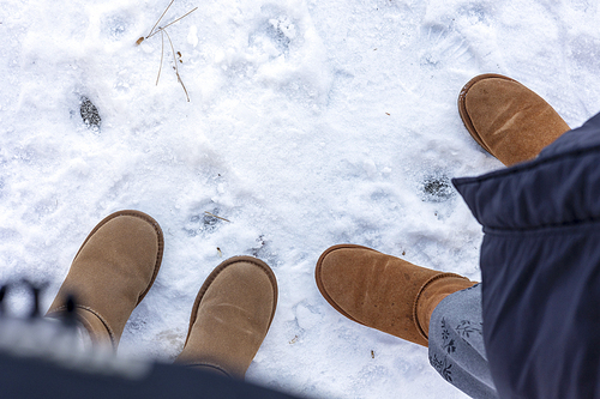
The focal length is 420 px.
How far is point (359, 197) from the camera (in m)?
0.553
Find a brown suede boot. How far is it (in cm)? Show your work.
Position in the image: (384, 290)
Endpoints: (315, 271), (472, 285)
Size in pixels = sqrt((472 - 315)^2 + (285 - 271)^2) = 158 px
Actual size: about 19.9 cm
Depth = focal length * actual size / size in pixels = 420 * 19.9 / 158 = 52.9 cm
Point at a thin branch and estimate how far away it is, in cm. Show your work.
Position in the image: (175, 64)
Endpoints: (162, 28), (189, 101)
Size in pixels = sqrt((189 - 162)^2 + (101 - 28)^2) = 78 px
Actual size: about 9.9 cm
Depth = focal length * actual size / size in pixels = 420 * 9.9 / 78 = 53.3 cm
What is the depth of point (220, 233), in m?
0.547
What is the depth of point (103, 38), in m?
0.528
